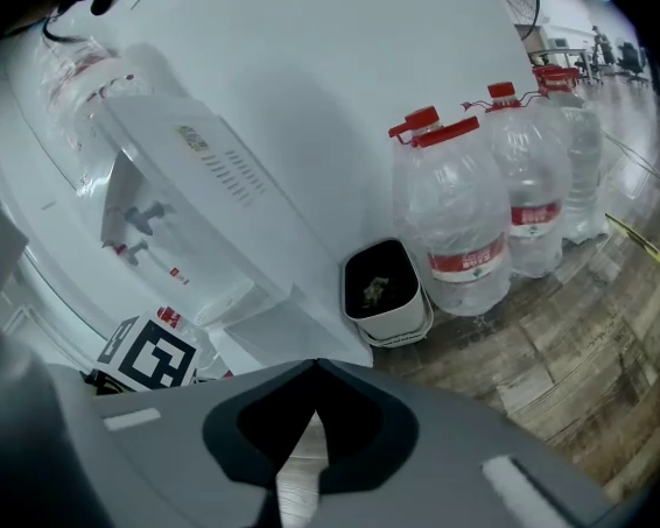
**Question:** Camera distance of the surface at (404,325)?
**Answer:** ~41.1cm

**Question:** In this picture, how far from the camera is the surface at (390,115)?
**Answer:** ~36.3cm

**Question:** What's the depth of the surface at (184,146) in this frame?
**Answer:** ~20.0cm

**Question:** What's the z-distance of the surface at (315,433) from the camera?
**Answer:** ~42.0cm

**Question:** depth of the surface at (436,253)
**Answer:** ~35.2cm

**Question:** If I'm looking through this camera, how far away is the surface at (442,147)?
**Answer:** ~25.3cm

